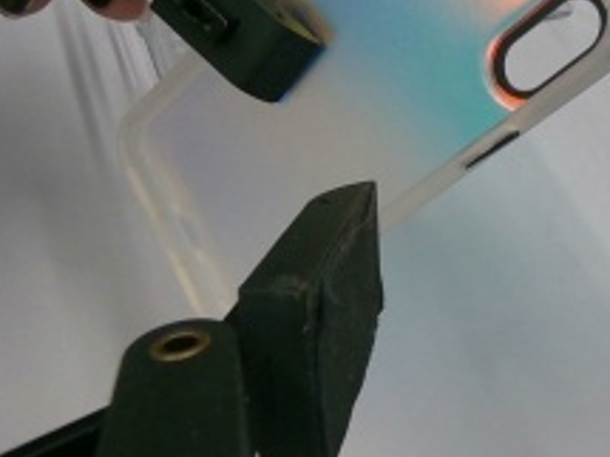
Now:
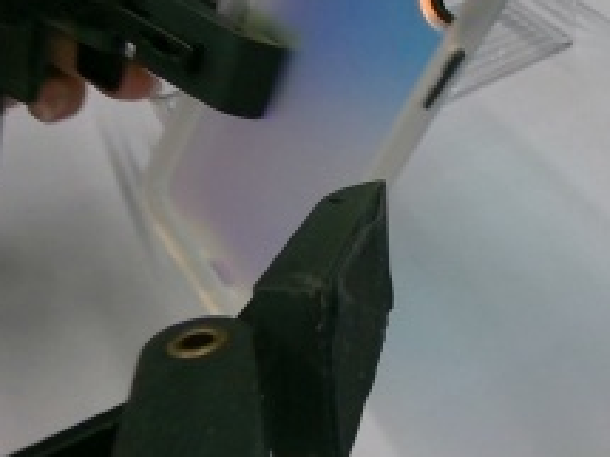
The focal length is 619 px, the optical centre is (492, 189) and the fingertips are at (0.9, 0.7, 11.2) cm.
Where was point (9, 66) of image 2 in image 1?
out of view
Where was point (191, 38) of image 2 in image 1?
[226, 10]
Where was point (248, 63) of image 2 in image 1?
[280, 51]
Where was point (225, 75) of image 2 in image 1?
[254, 57]
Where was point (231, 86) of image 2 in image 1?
[256, 68]
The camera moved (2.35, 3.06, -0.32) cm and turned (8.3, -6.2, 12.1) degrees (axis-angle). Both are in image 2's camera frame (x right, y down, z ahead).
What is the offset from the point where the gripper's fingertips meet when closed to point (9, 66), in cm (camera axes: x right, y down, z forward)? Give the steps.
Match in image 1: out of view, so can't triangulate
Depth ≈ 19.8 cm
Right of the camera ≈ -15.6 cm
Down from the camera ≈ -4.0 cm
Offset = (right, down, depth) − fingertips = (-15.6, -4.0, 19.8) − (0.9, 0.7, 11.2) = (-16.5, -4.7, 8.6) cm
Between the fingers? no
